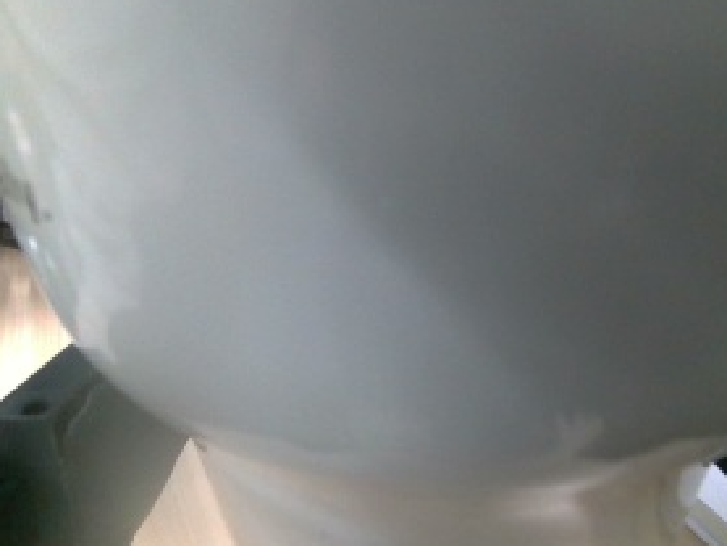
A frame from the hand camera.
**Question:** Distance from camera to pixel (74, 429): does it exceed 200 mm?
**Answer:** No

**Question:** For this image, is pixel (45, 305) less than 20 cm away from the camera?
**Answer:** No

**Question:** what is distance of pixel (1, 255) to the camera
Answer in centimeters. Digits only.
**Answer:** 36.3

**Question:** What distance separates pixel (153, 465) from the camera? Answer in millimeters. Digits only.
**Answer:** 82

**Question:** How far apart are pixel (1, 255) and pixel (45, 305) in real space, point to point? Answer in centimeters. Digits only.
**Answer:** 7.6

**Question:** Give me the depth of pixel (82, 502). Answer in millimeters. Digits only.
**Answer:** 69

